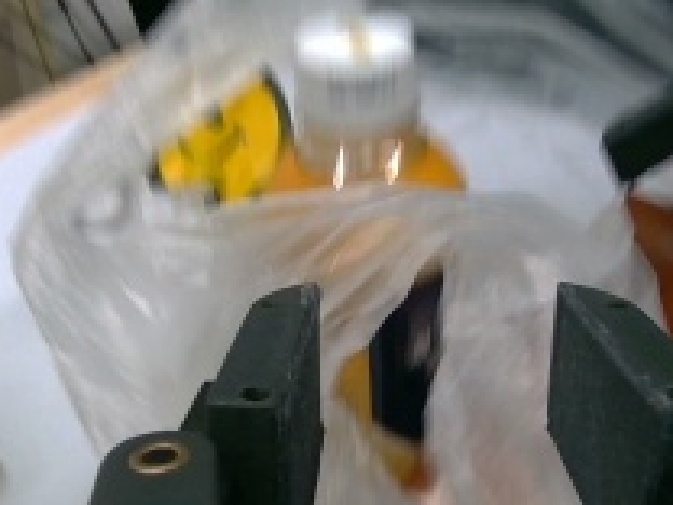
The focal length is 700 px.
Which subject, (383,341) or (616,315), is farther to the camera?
(383,341)

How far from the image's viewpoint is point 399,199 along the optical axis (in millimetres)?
174

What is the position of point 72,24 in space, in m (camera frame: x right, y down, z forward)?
(-0.620, -0.536, 1.722)

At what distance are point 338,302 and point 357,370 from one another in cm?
3.6

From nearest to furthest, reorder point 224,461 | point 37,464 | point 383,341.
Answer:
point 224,461 → point 383,341 → point 37,464

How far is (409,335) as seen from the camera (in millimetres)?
201

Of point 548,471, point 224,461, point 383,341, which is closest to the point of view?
point 224,461

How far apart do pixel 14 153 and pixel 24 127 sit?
54mm

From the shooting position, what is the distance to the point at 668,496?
69 millimetres

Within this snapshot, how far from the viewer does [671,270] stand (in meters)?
0.278

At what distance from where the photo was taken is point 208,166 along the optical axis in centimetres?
28.5

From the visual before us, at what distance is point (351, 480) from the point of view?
227 mm

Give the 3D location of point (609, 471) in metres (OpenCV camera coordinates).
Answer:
(0.032, 0.026, 0.080)

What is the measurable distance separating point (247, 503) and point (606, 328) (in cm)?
4.8

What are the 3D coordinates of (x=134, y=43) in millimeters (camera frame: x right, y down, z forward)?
(-520, -536, 1877)

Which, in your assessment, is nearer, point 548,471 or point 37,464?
point 548,471

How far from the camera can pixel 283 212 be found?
174 mm

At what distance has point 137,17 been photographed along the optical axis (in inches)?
57.20

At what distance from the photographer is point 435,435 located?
23.0 cm

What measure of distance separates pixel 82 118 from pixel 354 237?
1.292 feet

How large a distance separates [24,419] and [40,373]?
26 millimetres

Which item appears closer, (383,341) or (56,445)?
(383,341)

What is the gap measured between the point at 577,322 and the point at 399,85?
95 mm
